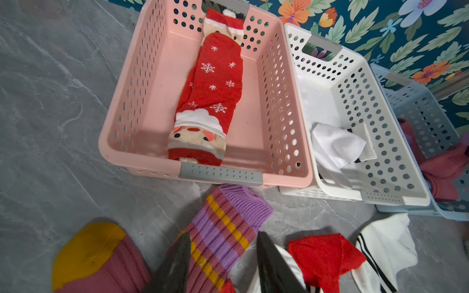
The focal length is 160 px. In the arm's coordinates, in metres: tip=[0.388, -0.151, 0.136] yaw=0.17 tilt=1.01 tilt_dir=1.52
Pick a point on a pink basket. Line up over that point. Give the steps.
Pink basket: pixel (267, 159)
Where the gripper would land: (196, 241)
Offset right in the image ≈ 0.106 m
Offset up in the image ≈ 0.110 m
Image right, in the arm's axes = (cos(yaw), sin(yaw)) = (cos(0.17), sin(0.17)) = (0.986, 0.169)
Image up, in the arm's axes = (-sin(yaw), cos(yaw)) = (-0.169, 0.986)
Move = offset right × image right + offset up × image up = 0.106 × (0.986, 0.169) + 0.110 × (-0.169, 0.986) = (0.086, 0.126) m
Goal = tip + move = (0.388, -0.151) + (0.086, 0.126) = (0.474, -0.025) m
Distance to move = √(0.086² + 0.126²) = 0.153 m
Already lined up (within 0.02 m)? 0.153 ≥ 0.02, so no
